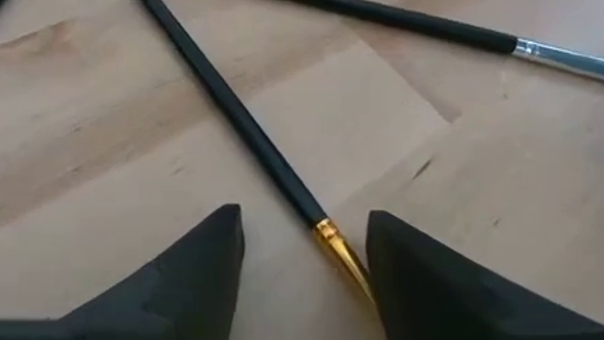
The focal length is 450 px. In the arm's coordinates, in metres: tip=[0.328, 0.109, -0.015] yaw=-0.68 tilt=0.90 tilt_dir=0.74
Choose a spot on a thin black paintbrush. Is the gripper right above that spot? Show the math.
Thin black paintbrush: pixel (217, 87)
Spot straight below the gripper: (310, 241)
Error right in the image ≈ -0.025 m
Error up in the image ≈ 0.040 m
Image right, in the arm's axes = (cos(yaw), sin(yaw)) = (cos(-0.68), sin(-0.68)) = (0.778, -0.629)
Image up, in the arm's axes = (-sin(yaw), cos(yaw)) = (0.629, 0.778)
Move = error right · image right + error up · image up = -0.025 · (0.778, -0.629) + 0.040 · (0.629, 0.778) = (0.006, 0.047) m
Target = tip + move = (0.328, 0.109) + (0.006, 0.047) = (0.334, 0.156) m
Length of the move = √(0.006² + 0.047²) = 0.047 m
Lined up (within 0.02 m)? 0.047 ≥ 0.02, so no
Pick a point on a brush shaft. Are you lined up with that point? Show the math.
Brush shaft: pixel (438, 26)
Spot straight below the gripper: (310, 241)
Error right in the image ≈ 0.044 m
Error up in the image ≈ 0.073 m
Image right, in the arm's axes = (cos(yaw), sin(yaw)) = (cos(-0.68), sin(-0.68)) = (0.778, -0.629)
Image up, in the arm's axes = (-sin(yaw), cos(yaw)) = (0.629, 0.778)
Move = error right · image right + error up · image up = 0.044 · (0.778, -0.629) + 0.073 · (0.629, 0.778) = (0.080, 0.029) m
Target = tip + move = (0.328, 0.109) + (0.080, 0.029) = (0.408, 0.138) m
Length of the move = √(0.080² + 0.029²) = 0.085 m
Lined up (within 0.02 m)? 0.085 ≥ 0.02, so no
